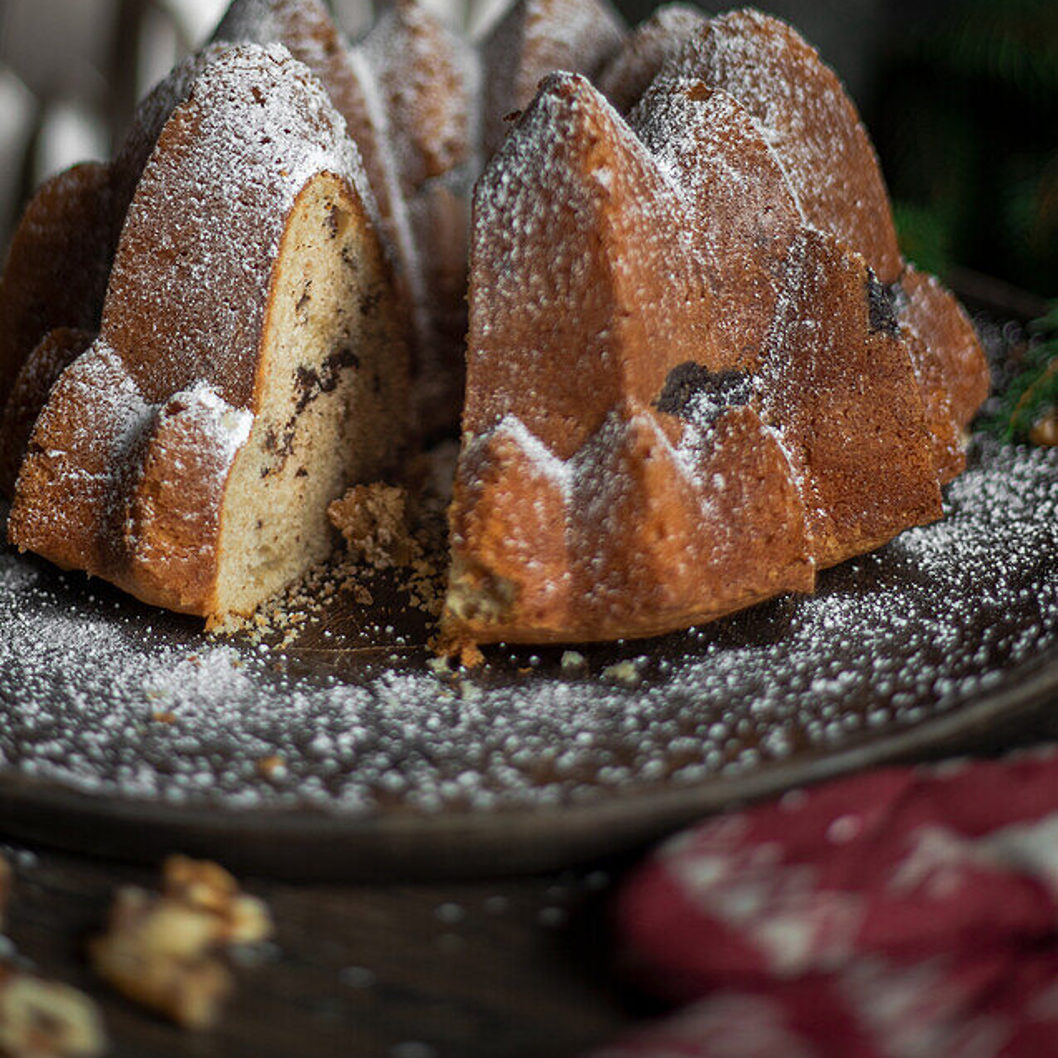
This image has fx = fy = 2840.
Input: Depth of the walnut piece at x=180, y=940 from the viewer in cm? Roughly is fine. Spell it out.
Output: fifty centimetres
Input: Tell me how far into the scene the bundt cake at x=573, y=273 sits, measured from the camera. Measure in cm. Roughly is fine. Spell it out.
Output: fifty-seven centimetres
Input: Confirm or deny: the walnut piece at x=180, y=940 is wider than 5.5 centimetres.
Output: no
